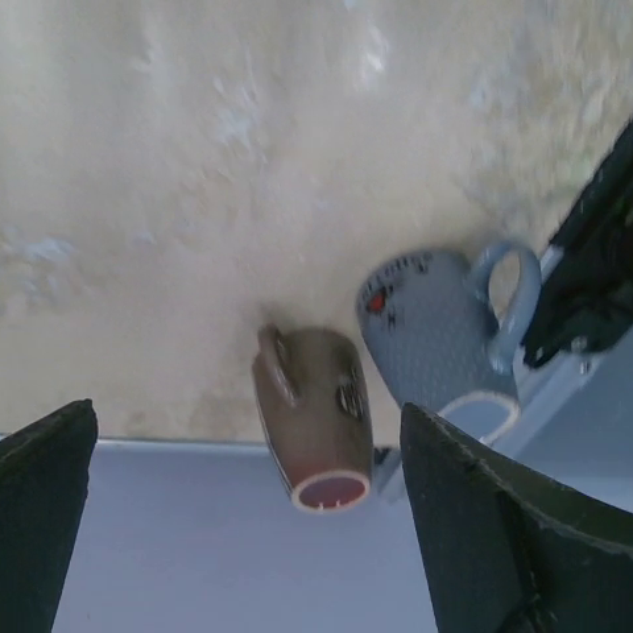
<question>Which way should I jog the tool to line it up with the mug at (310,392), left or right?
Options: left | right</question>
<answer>right</answer>
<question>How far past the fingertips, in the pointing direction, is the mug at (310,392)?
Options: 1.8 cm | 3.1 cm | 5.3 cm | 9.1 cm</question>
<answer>9.1 cm</answer>
